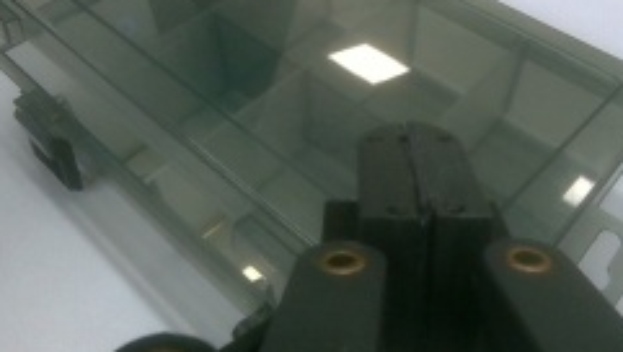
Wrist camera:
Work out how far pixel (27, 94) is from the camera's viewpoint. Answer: It's 0.196 m away.
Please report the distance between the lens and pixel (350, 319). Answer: The depth is 0.061 m.
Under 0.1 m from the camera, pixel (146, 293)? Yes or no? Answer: No.
